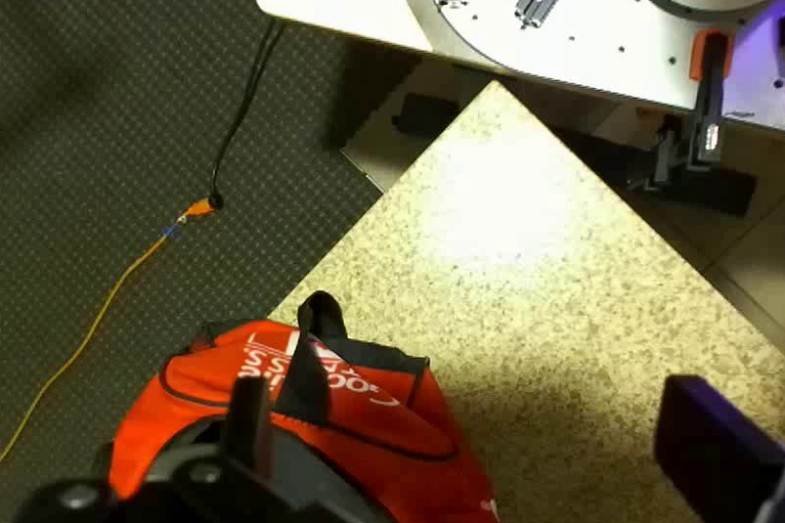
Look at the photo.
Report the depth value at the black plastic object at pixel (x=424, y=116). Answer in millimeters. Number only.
1504

